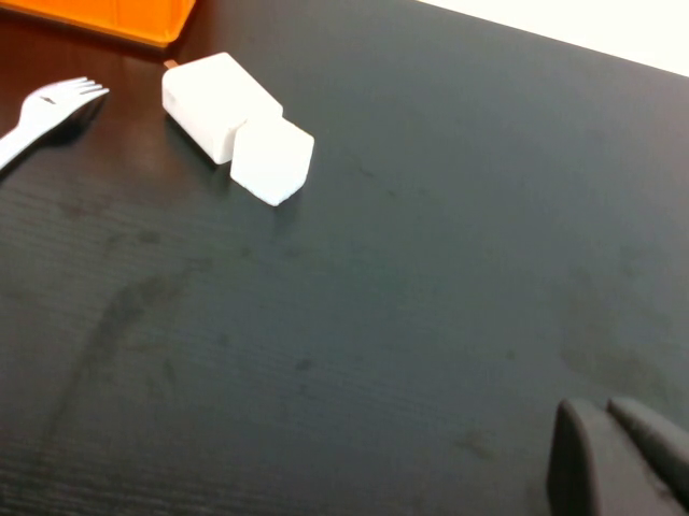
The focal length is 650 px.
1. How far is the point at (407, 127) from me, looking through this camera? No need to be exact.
42 cm
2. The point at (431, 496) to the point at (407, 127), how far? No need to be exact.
23 cm
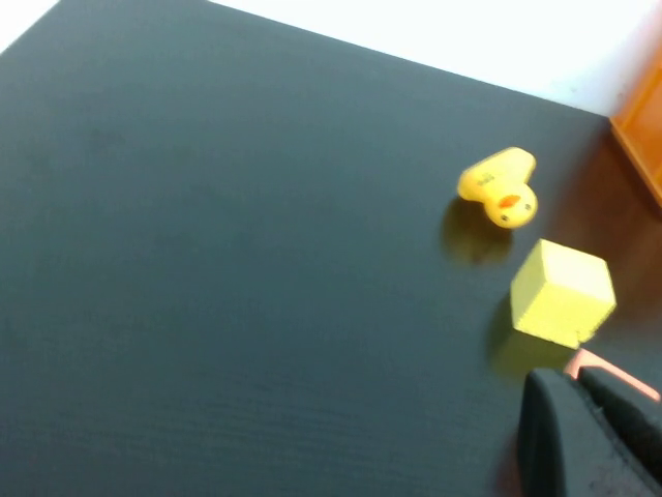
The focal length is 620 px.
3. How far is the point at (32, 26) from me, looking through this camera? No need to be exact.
43 cm
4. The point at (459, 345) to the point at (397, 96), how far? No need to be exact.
26 cm
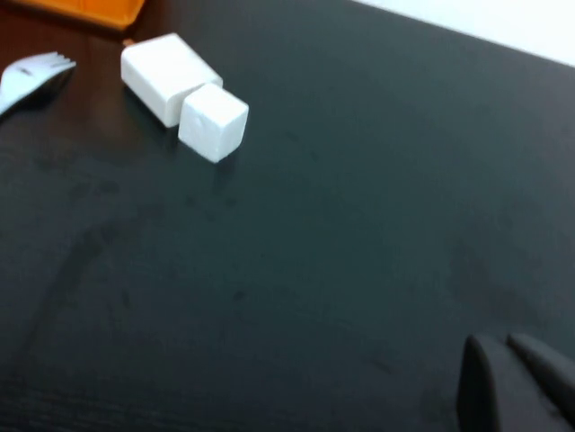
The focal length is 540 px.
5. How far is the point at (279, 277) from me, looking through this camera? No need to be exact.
31 cm
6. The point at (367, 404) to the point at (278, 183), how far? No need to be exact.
15 cm
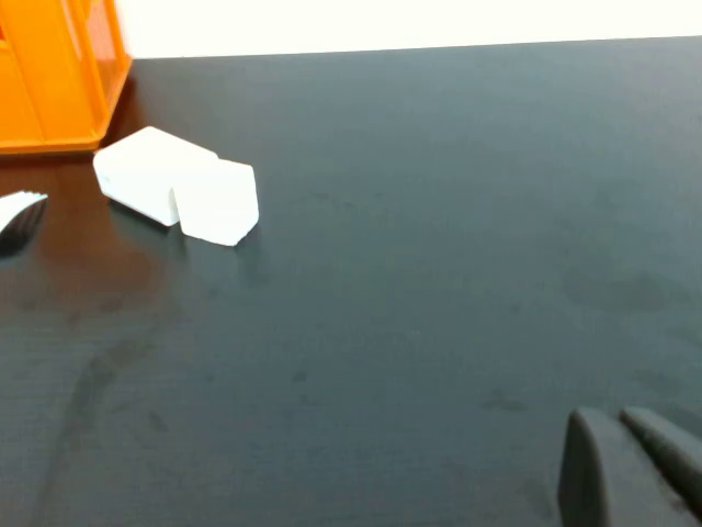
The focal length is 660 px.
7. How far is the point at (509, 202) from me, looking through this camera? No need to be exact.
38 cm
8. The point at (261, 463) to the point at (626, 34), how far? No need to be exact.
50 cm
